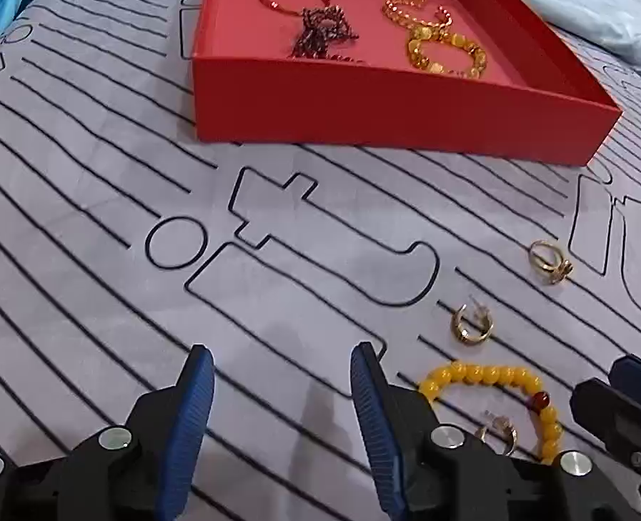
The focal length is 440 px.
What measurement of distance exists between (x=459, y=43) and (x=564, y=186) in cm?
14.7

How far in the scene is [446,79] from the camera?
18.3cm

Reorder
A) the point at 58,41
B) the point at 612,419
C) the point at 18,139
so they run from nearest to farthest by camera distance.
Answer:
the point at 612,419 < the point at 18,139 < the point at 58,41

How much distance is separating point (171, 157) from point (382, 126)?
10.3 centimetres

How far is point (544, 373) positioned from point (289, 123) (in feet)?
0.528

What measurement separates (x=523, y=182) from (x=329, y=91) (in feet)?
0.405

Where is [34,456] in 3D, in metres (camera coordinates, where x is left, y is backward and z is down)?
(0.095, -0.116, 0.068)

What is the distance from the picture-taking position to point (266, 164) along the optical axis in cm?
20.2

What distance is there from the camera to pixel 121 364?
14.1cm

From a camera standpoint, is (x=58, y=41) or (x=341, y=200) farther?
(x=58, y=41)

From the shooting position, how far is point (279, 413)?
0.144 meters

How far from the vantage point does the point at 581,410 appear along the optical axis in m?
0.134

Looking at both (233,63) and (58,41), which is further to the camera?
(58,41)

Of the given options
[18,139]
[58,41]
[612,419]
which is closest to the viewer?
[612,419]

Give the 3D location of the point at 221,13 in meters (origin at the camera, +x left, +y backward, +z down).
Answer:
(0.069, -0.277, -0.179)

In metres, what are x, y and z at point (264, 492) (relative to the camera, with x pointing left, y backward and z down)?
(0.017, -0.128, 0.076)

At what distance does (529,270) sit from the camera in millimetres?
196

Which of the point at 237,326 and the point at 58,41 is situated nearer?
the point at 237,326

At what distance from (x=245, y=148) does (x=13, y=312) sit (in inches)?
5.10

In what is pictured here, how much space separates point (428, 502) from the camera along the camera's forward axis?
0.069m

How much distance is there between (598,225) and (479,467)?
21.1 cm

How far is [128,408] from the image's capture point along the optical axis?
5.24 inches

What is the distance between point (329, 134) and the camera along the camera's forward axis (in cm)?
20.8
